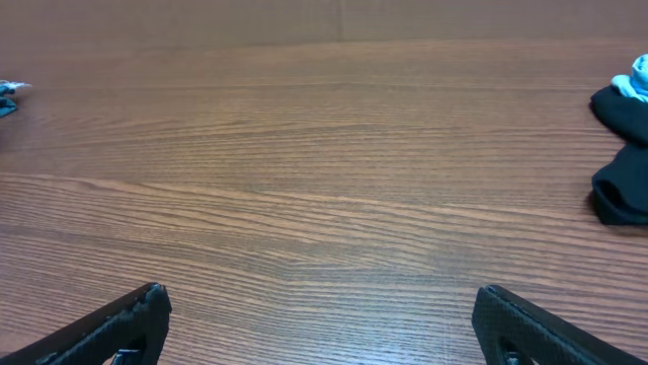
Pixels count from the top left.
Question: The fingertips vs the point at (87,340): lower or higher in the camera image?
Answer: higher

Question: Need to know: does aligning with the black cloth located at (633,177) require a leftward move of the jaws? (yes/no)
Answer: no

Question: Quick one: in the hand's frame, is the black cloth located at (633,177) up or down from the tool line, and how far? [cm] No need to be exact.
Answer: 4cm down

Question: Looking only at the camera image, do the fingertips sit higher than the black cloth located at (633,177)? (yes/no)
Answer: no

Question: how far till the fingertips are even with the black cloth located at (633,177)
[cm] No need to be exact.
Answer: 17cm

